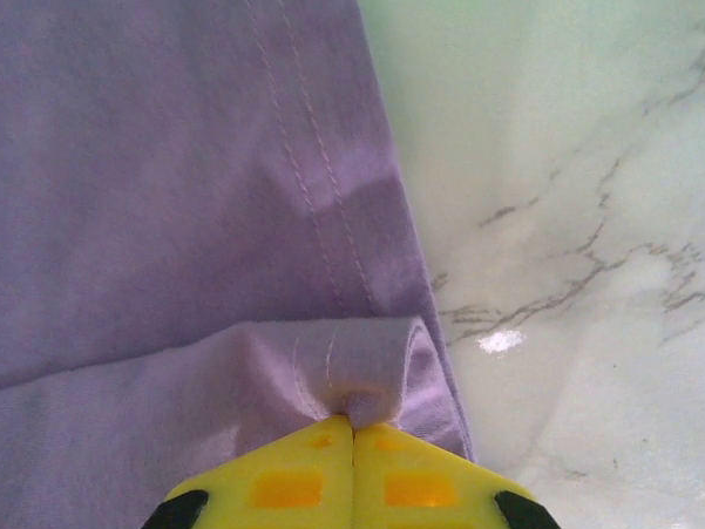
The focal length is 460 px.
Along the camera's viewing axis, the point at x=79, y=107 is 93 millimetres out.
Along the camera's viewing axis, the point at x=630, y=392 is 119 millimetres out.
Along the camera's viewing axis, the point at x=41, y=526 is 111 millimetres out.
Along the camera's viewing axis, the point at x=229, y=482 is 66 millimetres out.
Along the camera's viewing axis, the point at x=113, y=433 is 107 millimetres out.
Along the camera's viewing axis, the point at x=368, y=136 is 97 millimetres out.
